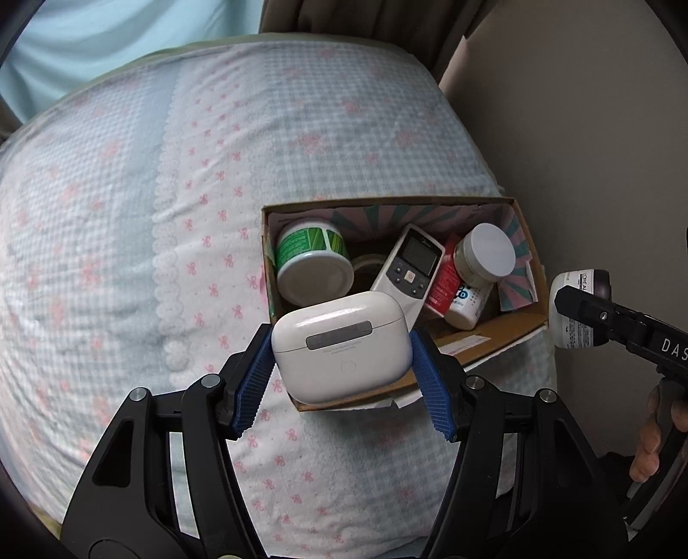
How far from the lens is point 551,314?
0.453 feet

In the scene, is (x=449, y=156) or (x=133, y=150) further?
(x=449, y=156)

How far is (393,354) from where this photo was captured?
0.332ft

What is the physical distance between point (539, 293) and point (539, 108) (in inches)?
19.25

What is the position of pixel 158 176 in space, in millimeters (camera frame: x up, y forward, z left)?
(128, 304, 274)

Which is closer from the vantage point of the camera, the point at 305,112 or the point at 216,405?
the point at 216,405

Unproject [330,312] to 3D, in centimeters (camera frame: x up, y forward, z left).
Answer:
(-1.9, 10.6, 0.6)

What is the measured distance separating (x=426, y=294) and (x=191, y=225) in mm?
298

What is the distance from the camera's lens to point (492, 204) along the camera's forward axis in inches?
11.82

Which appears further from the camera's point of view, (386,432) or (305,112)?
(305,112)

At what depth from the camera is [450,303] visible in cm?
30.1

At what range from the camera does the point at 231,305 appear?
0.286 meters

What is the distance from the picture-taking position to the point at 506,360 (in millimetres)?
333

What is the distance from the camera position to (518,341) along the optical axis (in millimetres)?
239

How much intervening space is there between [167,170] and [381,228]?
1.042ft

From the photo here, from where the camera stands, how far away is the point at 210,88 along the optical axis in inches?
14.44

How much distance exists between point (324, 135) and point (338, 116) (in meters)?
0.056
